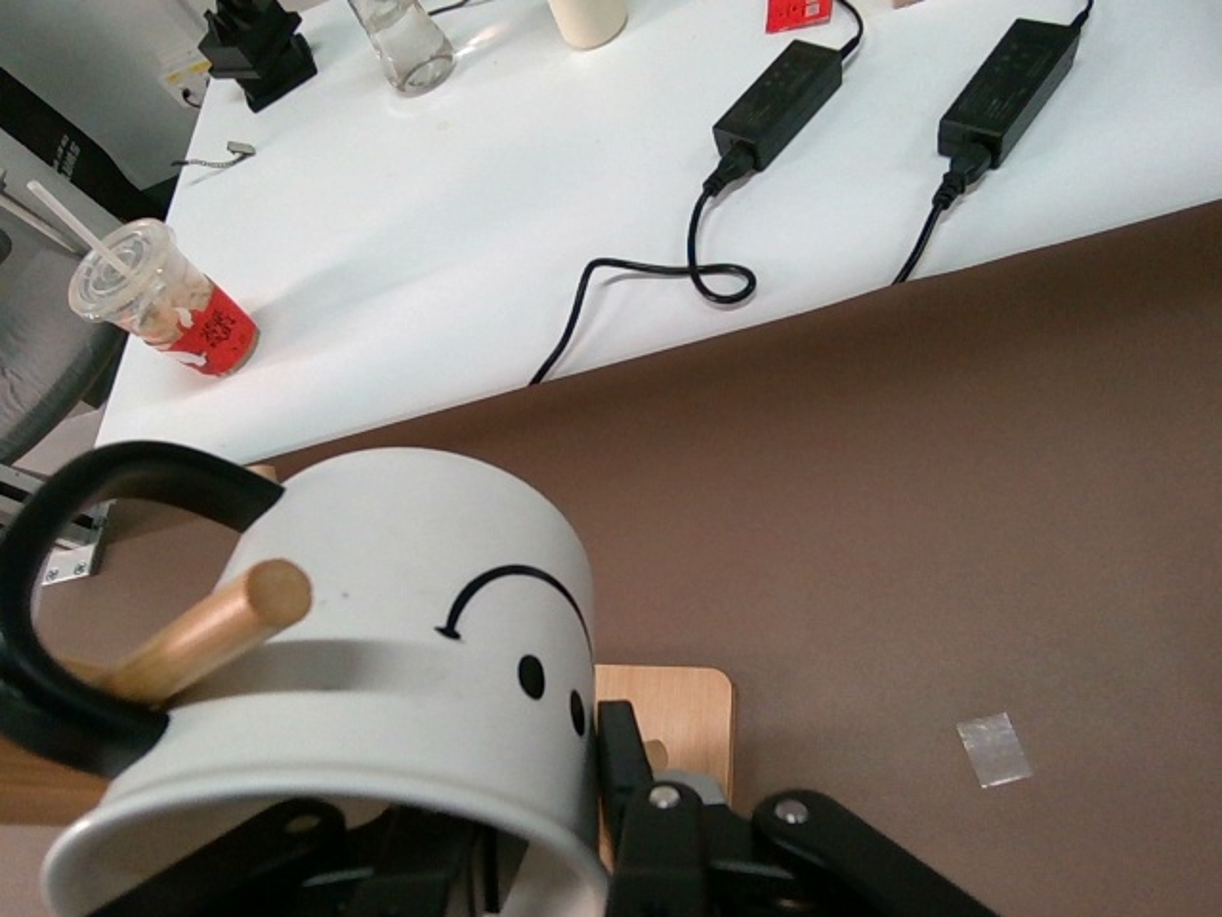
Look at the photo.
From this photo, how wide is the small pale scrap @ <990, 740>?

The breadth of the small pale scrap @ <990, 740> is about 2.5 cm.

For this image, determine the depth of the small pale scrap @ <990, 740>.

The small pale scrap @ <990, 740> sits 35.3 cm from the camera.

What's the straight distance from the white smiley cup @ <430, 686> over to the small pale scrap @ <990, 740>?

Taking depth into account, the white smiley cup @ <430, 686> and the small pale scrap @ <990, 740> are 33.2 cm apart.

